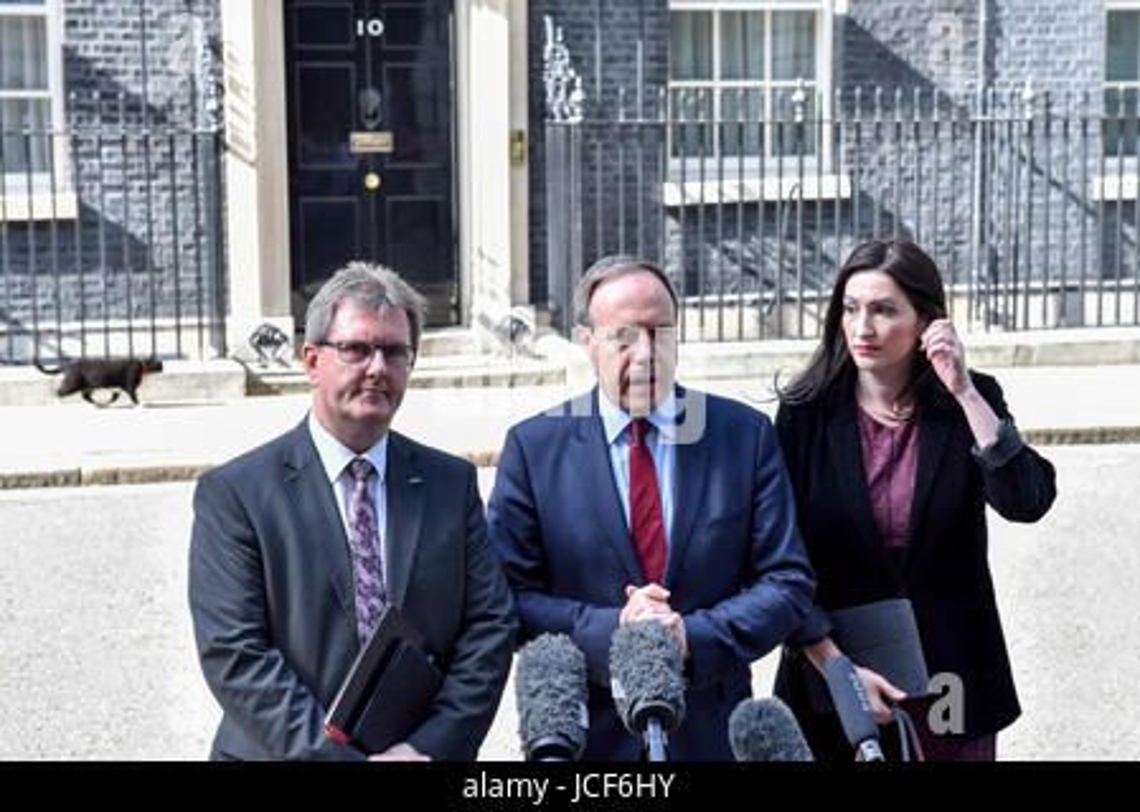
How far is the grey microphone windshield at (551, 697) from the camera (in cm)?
265.2
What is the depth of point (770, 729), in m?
2.543
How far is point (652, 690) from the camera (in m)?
2.710
